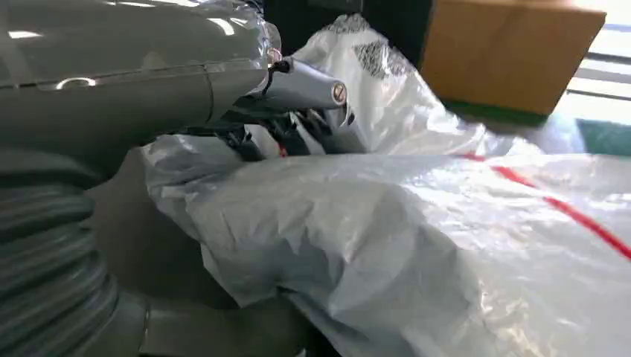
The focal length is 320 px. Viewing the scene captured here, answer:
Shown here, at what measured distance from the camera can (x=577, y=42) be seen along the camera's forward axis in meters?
0.31

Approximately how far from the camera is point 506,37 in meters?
0.32

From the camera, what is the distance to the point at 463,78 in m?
0.35

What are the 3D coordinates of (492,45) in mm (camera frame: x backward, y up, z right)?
(-325, 139, 176)

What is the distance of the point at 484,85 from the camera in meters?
0.35

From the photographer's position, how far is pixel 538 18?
30.1 cm

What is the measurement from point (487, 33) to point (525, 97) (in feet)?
0.29

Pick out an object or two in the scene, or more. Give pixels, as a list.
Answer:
- bag (447, 245)

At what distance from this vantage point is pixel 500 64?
334 mm

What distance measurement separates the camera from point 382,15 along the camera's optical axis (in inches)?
9.45

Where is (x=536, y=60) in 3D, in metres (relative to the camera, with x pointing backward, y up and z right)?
(-0.325, 0.123, 0.221)

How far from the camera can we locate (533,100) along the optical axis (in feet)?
1.15
